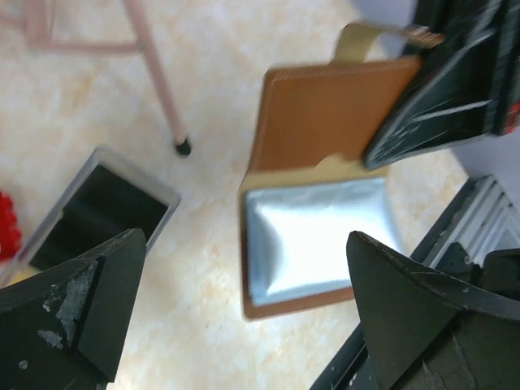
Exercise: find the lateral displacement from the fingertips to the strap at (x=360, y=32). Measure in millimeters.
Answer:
54 right
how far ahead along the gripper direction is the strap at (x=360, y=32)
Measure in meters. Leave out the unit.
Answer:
0.081
